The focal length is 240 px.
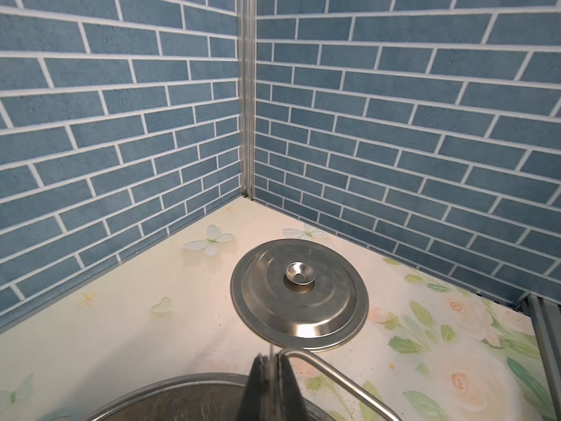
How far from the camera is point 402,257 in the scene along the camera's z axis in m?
0.599

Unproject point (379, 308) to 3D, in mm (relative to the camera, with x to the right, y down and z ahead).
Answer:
(181, 169, 428)

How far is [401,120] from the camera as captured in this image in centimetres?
48.7

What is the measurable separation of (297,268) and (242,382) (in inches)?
11.88

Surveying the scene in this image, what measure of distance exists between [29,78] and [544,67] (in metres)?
0.713

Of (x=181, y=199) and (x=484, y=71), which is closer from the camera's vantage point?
(x=484, y=71)

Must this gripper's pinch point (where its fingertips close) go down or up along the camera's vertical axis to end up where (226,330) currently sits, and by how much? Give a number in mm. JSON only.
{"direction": "down", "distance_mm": 126}

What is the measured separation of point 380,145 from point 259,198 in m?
0.387

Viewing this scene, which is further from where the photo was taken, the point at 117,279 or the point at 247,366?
the point at 117,279

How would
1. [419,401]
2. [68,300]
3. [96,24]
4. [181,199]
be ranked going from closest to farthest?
[419,401]
[96,24]
[68,300]
[181,199]

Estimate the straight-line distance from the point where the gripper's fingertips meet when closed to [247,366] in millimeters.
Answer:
285

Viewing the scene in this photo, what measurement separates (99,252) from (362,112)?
1.954 ft

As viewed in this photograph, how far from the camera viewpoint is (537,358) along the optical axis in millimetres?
381

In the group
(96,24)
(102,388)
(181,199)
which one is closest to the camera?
(102,388)

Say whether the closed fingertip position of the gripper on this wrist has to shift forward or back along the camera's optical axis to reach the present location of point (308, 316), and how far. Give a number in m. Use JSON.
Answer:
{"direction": "forward", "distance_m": 0.299}

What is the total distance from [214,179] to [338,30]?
0.416 meters

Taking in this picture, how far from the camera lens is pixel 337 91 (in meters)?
0.531

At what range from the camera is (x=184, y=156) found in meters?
0.539

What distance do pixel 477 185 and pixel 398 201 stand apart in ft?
0.450

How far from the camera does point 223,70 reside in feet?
1.842

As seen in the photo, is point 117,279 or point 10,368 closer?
point 10,368

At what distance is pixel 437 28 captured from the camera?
16.26 inches

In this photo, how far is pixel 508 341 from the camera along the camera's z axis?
0.401m

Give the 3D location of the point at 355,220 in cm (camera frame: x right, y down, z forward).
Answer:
(19.5, 2.8, 62.5)

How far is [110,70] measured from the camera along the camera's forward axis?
14.81 inches

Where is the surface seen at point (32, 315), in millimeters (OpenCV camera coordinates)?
(-419, 166, 370)

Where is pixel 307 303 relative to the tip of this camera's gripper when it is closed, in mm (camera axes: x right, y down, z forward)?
(51, 98, 318)
